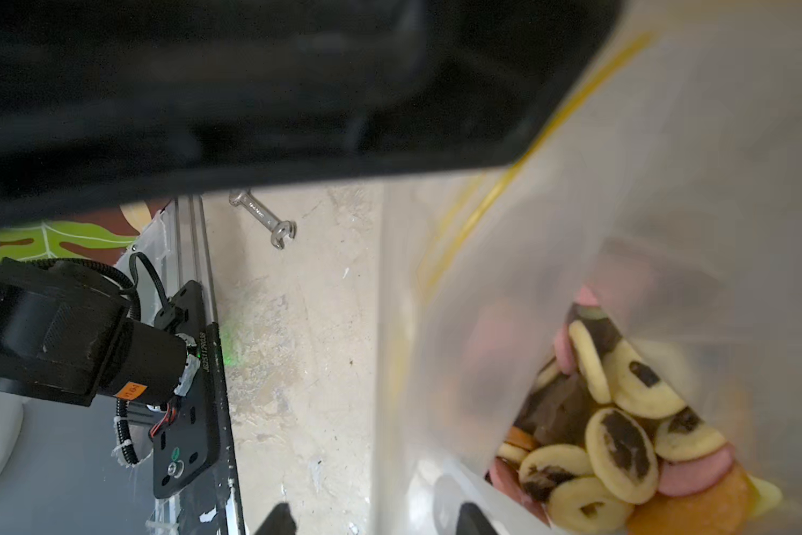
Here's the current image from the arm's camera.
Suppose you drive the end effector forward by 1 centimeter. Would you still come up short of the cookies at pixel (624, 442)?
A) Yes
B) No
A) Yes

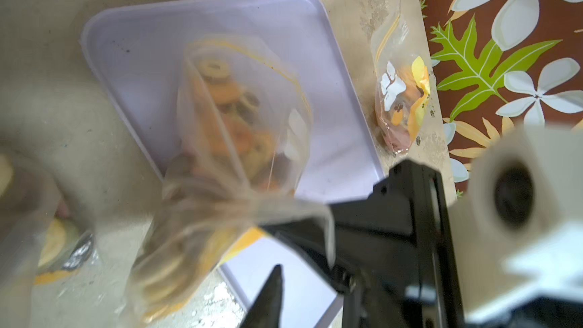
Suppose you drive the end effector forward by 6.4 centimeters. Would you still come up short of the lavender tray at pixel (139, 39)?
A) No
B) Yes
B) Yes

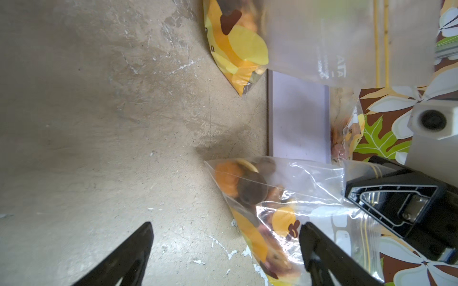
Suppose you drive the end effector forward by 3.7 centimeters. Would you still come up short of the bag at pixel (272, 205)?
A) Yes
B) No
A) Yes

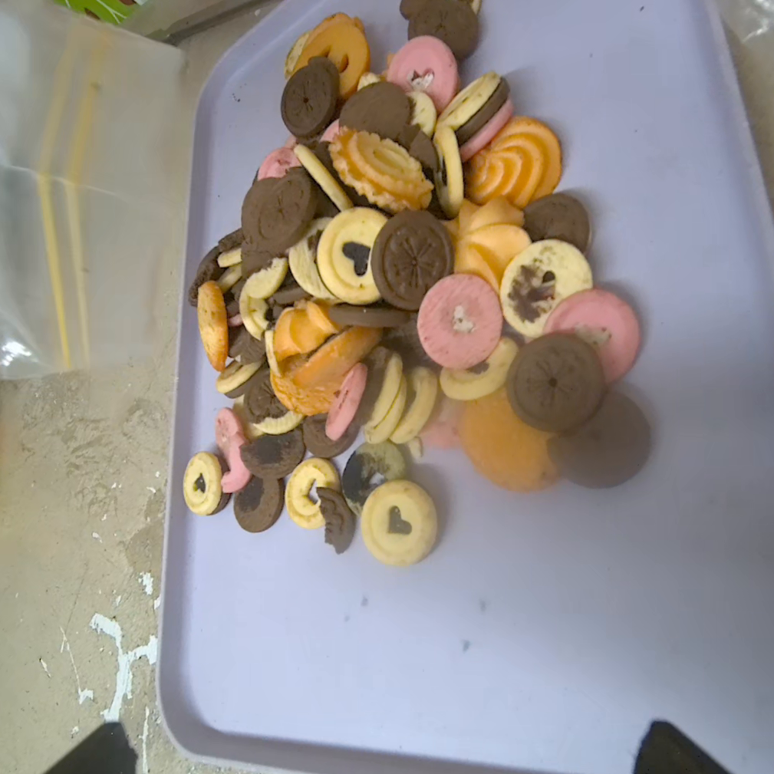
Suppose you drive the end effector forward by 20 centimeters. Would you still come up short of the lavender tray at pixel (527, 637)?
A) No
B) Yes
A) No

